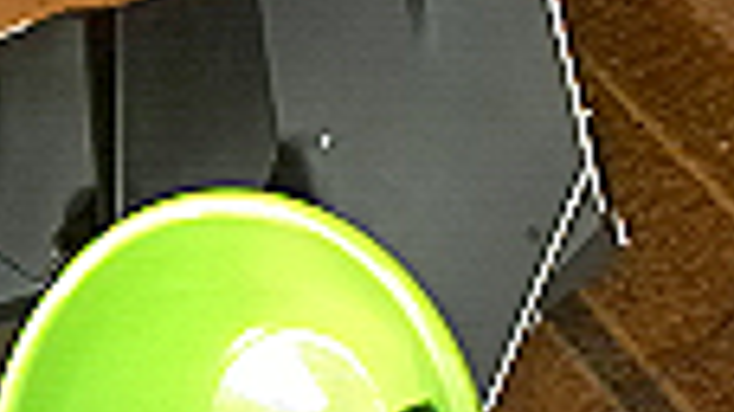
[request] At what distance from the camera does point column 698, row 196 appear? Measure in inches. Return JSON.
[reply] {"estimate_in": 25.1}
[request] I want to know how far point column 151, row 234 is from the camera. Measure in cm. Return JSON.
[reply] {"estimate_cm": 15.9}
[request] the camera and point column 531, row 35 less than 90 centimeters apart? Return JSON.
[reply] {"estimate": true}
